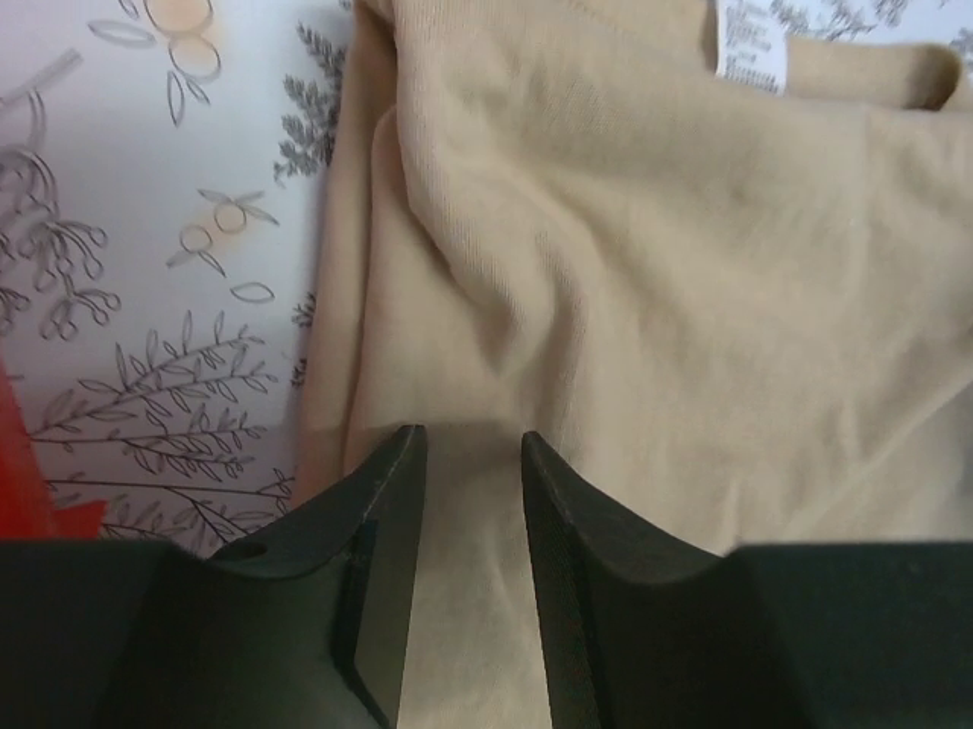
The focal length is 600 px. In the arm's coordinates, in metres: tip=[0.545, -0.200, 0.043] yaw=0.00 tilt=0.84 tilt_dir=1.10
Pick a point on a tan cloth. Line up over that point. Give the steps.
Tan cloth: at (639, 274)
Where the gripper would land: (446, 429)
Offset right in the picture ≈ 0.060 m
Offset up in the picture ≈ 0.043 m
Picture right, in the arm's axes = (cos(yaw), sin(yaw)) = (cos(0.00), sin(0.00)) = (1.000, 0.000)
Picture up, in the arm's axes = (-sin(yaw), cos(yaw)) = (0.000, 1.000)
Move = offset right × picture right + offset up × picture up = 0.060 × (1.000, 0.000) + 0.043 × (0.000, 1.000) = (0.060, 0.043) m
Goal = tip + move = (0.545, -0.200) + (0.060, 0.043) = (0.605, -0.157) m
Distance to move = √(0.060² + 0.043²) = 0.074 m
Already lined up (within 0.02 m)? 0.074 ≥ 0.02, so no
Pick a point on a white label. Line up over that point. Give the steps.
White label: at (750, 38)
Where the gripper would land: (446, 429)
Offset right in the picture ≈ 0.104 m
Offset up in the picture ≈ 0.117 m
Picture right, in the arm's axes = (cos(yaw), sin(yaw)) = (cos(0.00), sin(0.00)) = (1.000, 0.000)
Picture up, in the arm's axes = (-sin(yaw), cos(yaw)) = (0.000, 1.000)
Move = offset right × picture right + offset up × picture up = 0.104 × (1.000, 0.000) + 0.117 × (0.000, 1.000) = (0.104, 0.117) m
Goal = tip + move = (0.545, -0.200) + (0.104, 0.117) = (0.649, -0.083) m
Distance to move = √(0.104² + 0.117²) = 0.157 m
Already lined up (within 0.02 m)? 0.157 ≥ 0.02, so no
